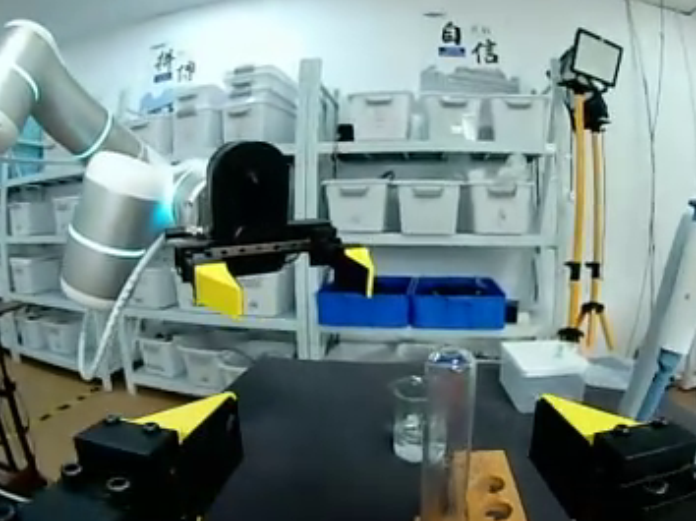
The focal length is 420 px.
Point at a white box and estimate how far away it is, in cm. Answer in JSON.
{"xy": [427, 199], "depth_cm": 175.4}
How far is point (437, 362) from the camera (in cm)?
15.1
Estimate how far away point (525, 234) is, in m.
1.772
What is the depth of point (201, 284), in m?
0.233
